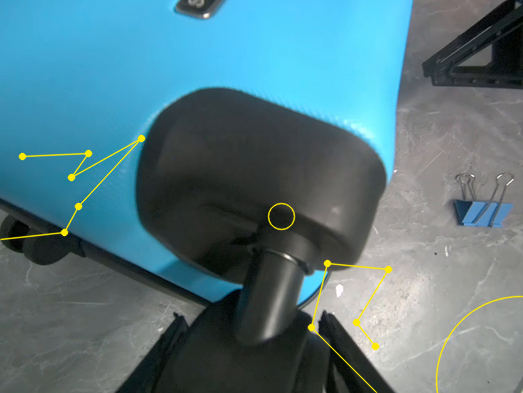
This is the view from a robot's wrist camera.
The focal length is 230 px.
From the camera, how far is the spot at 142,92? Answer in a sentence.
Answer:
From the look of it, the spot at 142,92 is 7.6cm from the camera.
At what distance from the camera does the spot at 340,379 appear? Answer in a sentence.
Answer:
The range from the camera to the spot at 340,379 is 7.1cm.
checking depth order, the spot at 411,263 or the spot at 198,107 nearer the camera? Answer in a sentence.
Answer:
Of the two, the spot at 411,263 and the spot at 198,107, the one nearest the camera is the spot at 198,107.
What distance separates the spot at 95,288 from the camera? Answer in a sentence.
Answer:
The estimated depth of the spot at 95,288 from the camera is 26.5cm.
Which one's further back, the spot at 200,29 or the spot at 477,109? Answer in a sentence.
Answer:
Comparing the spot at 477,109 and the spot at 200,29, the more distant object is the spot at 477,109.
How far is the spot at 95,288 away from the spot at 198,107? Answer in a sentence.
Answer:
Measured point to point, the spot at 95,288 and the spot at 198,107 are 29.7cm apart.
